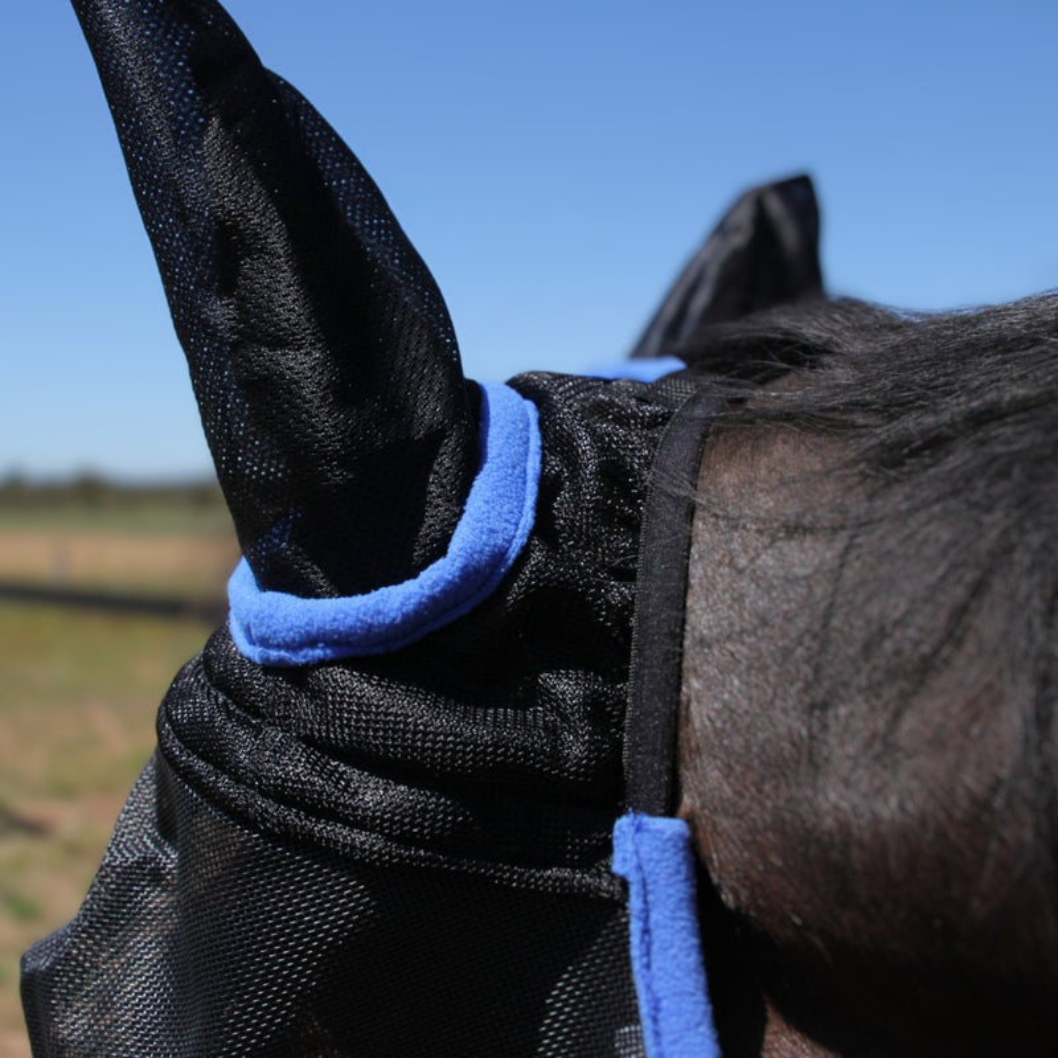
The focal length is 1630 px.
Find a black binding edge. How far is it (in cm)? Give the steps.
Location: (664, 610)
Opposite edges: (644, 812), (696, 392)
Size in pixels = sqrt((696 - 644)**2 + (812 - 392)**2) = 423 px
Physical size ~ 15.7 cm
Distance = focal length * physical size / size in pixels = 1630 * 15.7 / 423 = 60.5 cm
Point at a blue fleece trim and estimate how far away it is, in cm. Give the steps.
Location: (426, 590)
Opposite edges: (259, 664), (537, 468)
Size in pixels = sqrt((537 - 259)**2 + (664 - 468)**2) = 340 px
Physical size ~ 13.0 cm
Distance = focal length * physical size / size in pixels = 1630 * 13.0 / 340 = 62.3 cm
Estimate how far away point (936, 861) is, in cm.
53.2
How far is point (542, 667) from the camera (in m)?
0.626
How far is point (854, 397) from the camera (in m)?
0.638
